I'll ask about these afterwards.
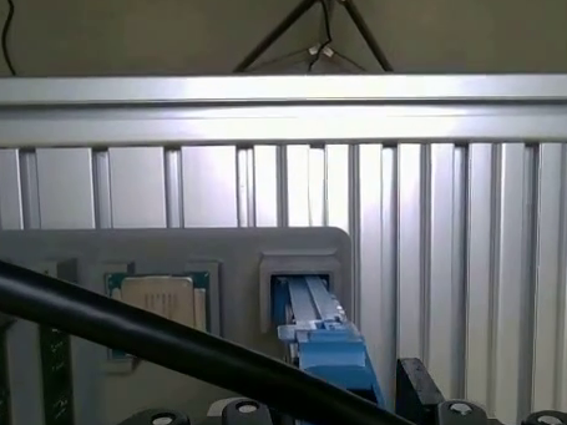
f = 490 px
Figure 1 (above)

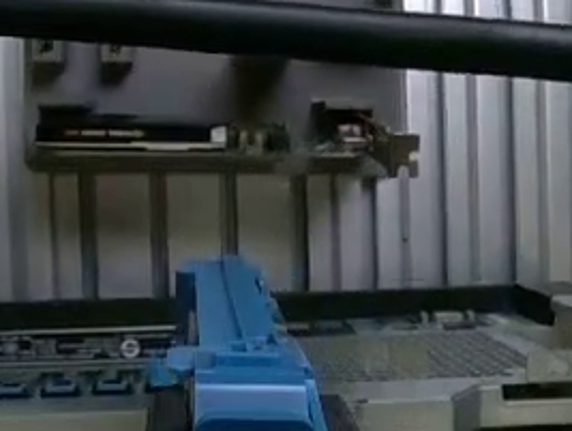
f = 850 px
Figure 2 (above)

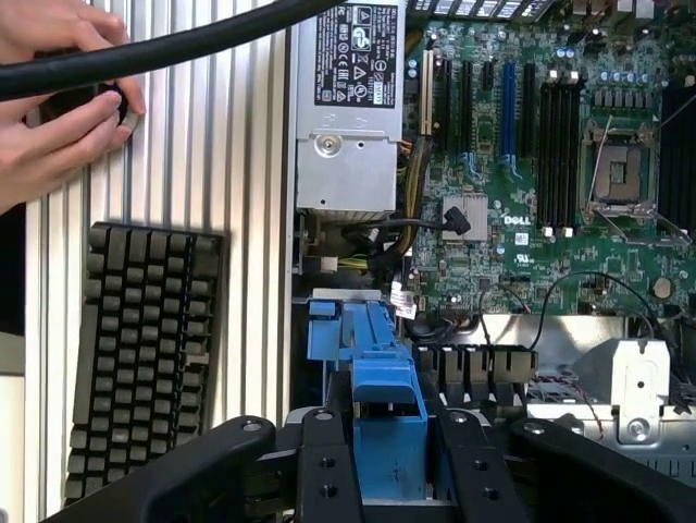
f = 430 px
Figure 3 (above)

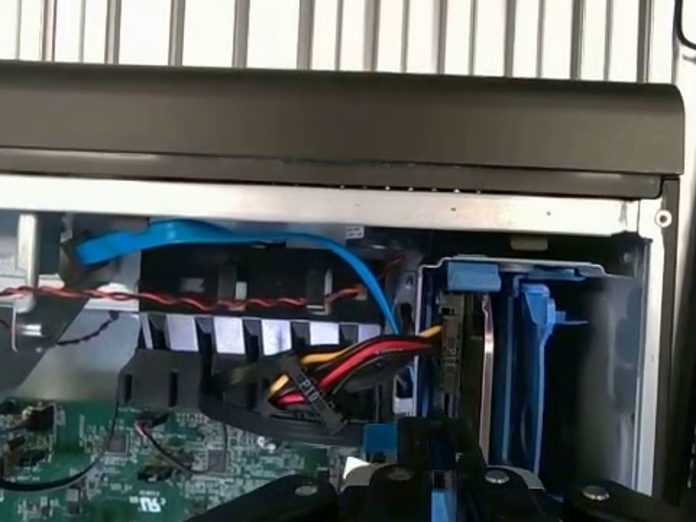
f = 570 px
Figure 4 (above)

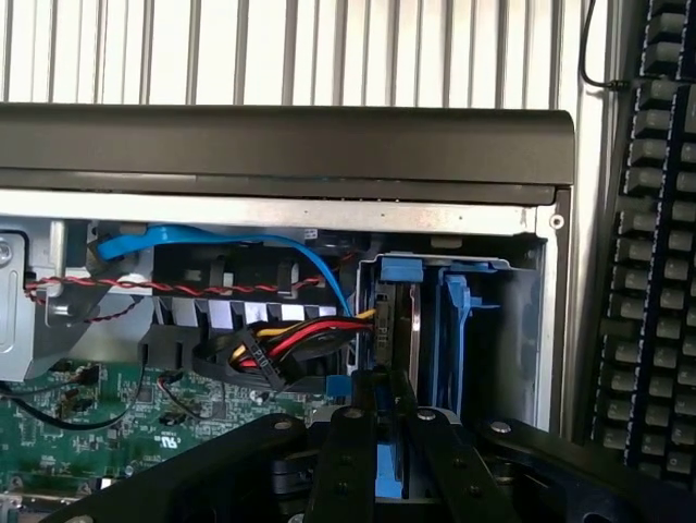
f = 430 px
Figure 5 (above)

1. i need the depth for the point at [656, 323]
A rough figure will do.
28 cm
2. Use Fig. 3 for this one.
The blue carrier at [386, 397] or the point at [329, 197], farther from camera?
the point at [329, 197]
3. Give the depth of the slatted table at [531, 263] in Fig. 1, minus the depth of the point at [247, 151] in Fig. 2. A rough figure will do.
-12 cm
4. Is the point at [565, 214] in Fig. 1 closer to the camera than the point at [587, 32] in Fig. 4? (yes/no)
yes
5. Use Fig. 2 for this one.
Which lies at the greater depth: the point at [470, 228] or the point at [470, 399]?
the point at [470, 228]
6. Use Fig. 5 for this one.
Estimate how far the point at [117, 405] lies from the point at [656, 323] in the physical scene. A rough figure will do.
39 cm
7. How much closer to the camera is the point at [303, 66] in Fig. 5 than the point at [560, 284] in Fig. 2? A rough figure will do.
15 cm
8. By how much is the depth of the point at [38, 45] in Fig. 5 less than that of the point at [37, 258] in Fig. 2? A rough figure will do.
10 cm
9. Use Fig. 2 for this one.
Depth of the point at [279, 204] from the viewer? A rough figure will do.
48 cm
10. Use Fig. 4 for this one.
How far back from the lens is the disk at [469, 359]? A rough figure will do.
19 cm
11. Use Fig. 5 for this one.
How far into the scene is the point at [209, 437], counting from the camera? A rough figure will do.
32 cm
